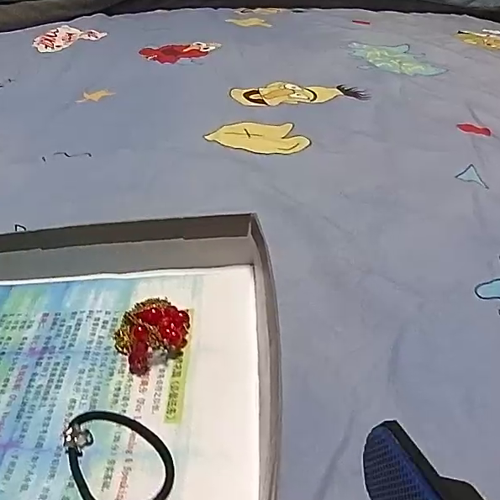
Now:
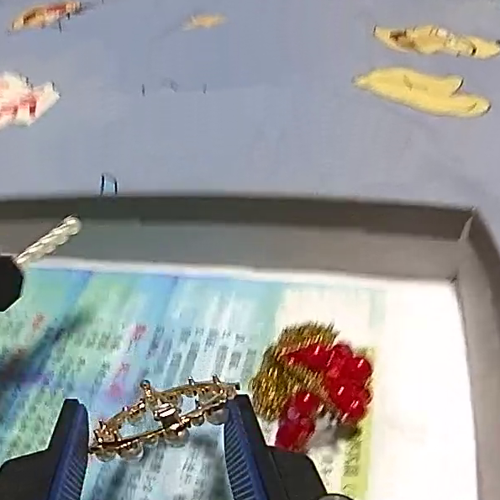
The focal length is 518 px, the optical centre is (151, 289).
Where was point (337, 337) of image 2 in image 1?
[167, 303]
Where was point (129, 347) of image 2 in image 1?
[39, 326]
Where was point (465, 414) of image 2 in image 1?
[253, 337]
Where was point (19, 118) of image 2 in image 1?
out of view
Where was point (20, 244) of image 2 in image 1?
out of view
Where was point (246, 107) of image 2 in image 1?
[121, 166]
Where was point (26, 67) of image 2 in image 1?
out of view
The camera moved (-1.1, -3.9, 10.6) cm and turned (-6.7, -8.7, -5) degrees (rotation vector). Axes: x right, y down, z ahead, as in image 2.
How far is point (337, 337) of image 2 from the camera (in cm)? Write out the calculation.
In image 1: (167, 303)
Lens distortion: too large to triangulate
Depth ~ 17.3 cm
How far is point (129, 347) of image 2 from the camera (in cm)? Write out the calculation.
In image 1: (39, 326)
Lens distortion: small
Without the rotation = (39, 326) rotated by (6.7, 8.7, 5) degrees = (119, 259)
Shift in y = 259 - 347 = -88 px
Pixels from centre = 259 - 289 = -30 px
Depth = (focal length * move down - pixels from centre * move ahead) / shift = (518 * (-3.9) - (-30) * 10.6) / (-88) = (-2020.2 - (-318)) / (-88) = -1702.2 / (-88) = 19.3 cm
